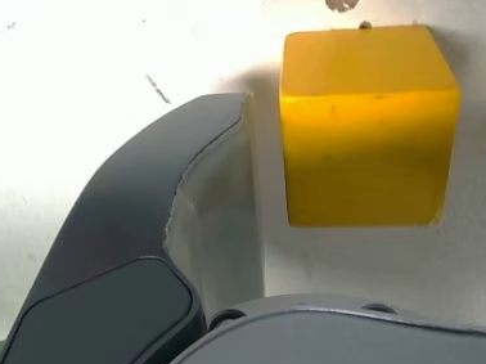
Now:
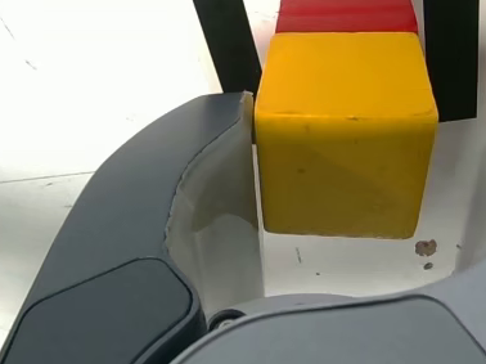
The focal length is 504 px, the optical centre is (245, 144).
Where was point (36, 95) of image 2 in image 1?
out of view
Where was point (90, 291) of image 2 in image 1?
on the gripper
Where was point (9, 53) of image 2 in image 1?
out of view
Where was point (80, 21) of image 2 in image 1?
out of view
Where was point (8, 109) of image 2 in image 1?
out of view
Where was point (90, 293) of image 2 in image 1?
on the gripper
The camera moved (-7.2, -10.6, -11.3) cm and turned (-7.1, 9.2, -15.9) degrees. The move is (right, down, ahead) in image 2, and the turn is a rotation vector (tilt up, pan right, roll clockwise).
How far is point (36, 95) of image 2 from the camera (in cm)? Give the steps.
Match in image 1: out of view, so can't triangulate
Estimated depth ≈ 21.9 cm
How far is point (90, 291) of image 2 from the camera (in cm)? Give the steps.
Match in image 1: it moves with the camera, so can't triangulate
Estimated depth ≈ 7.2 cm
